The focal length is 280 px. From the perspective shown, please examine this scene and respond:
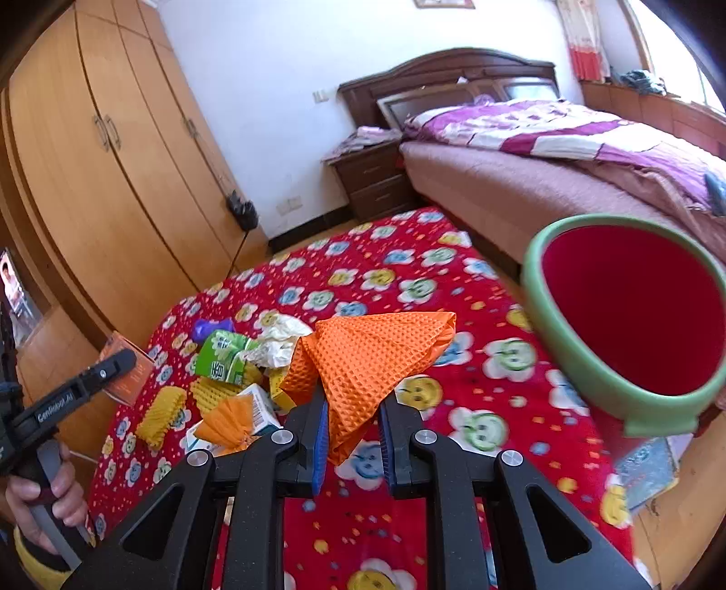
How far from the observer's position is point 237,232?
1443mm

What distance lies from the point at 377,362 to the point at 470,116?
1.740m

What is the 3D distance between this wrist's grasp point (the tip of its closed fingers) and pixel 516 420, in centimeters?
10.3

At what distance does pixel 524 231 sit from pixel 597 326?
0.566 meters

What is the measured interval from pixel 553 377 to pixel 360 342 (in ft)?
0.441

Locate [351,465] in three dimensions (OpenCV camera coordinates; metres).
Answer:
(-0.003, 0.102, 0.165)

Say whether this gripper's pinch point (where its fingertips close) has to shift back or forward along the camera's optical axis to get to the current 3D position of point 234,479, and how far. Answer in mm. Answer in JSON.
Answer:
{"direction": "back", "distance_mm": 69}

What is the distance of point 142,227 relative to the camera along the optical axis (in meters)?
0.634

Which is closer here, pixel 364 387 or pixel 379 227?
pixel 364 387

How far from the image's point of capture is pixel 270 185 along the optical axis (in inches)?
69.95

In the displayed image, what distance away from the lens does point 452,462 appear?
6.3cm

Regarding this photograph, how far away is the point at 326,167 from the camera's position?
5.835 ft

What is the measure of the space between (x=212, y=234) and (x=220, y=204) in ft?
1.008

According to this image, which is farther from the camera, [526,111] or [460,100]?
[460,100]

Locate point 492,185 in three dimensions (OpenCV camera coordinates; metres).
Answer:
(0.456, -0.417, 0.792)

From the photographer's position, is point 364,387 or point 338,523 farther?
point 338,523

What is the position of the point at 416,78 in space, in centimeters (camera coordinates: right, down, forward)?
(42.1, -164.0, 144.3)

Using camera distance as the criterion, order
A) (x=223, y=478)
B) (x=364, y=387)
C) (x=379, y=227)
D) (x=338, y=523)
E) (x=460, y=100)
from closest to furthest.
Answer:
(x=223, y=478), (x=364, y=387), (x=338, y=523), (x=379, y=227), (x=460, y=100)

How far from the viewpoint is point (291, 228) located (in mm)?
1988

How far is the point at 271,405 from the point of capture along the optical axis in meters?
0.220

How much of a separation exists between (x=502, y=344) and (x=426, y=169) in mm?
1323

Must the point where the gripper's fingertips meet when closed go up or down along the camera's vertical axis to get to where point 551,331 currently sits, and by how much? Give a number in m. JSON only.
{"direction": "up", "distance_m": 0.022}

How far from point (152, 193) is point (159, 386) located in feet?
2.510

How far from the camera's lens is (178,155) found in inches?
37.20

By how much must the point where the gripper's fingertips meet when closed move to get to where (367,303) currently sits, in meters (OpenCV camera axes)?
(0.010, -0.043, 0.160)

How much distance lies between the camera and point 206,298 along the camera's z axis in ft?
1.564

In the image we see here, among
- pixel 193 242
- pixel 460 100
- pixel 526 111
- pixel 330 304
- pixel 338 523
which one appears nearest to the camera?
pixel 338 523
